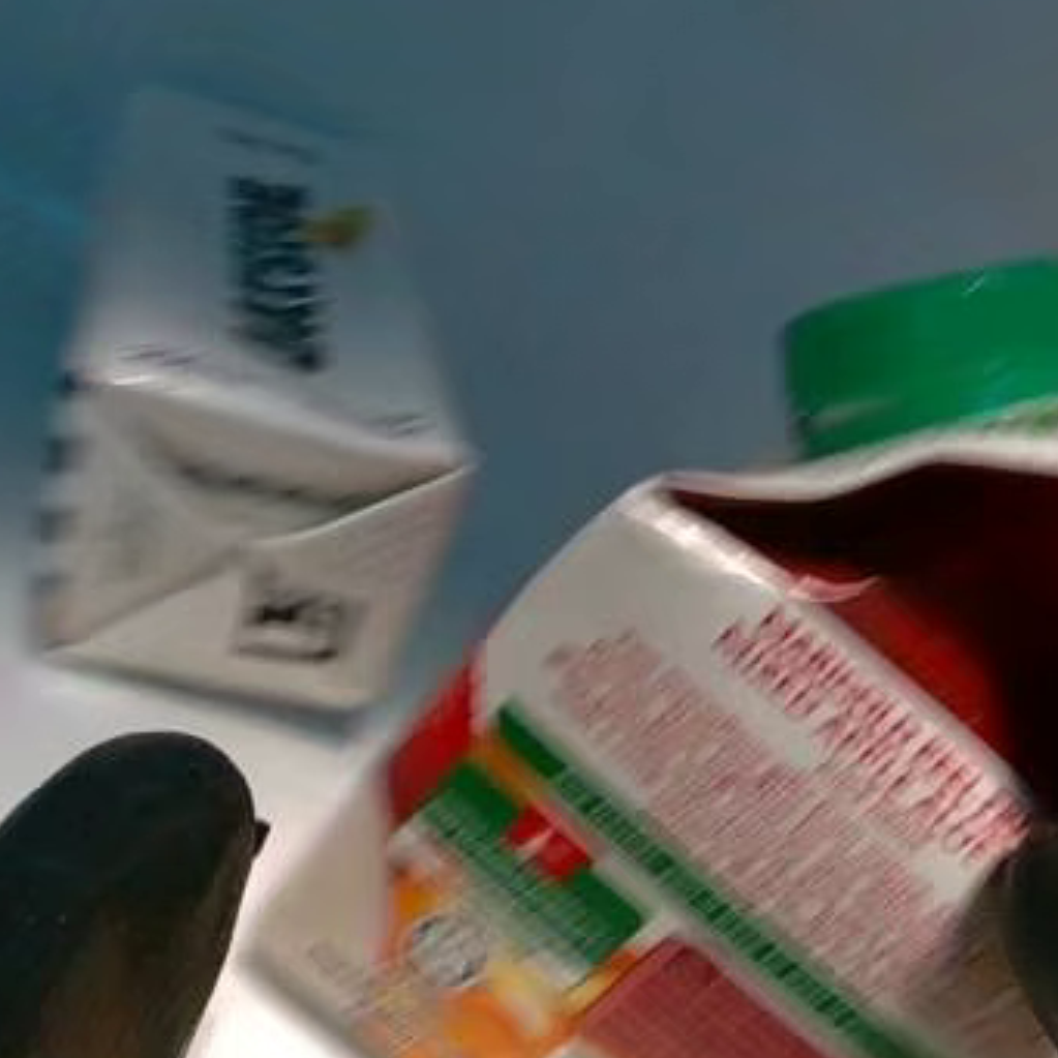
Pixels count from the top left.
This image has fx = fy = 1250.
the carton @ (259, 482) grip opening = 4.2 centimeters
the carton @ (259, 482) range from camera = 12.9 centimeters
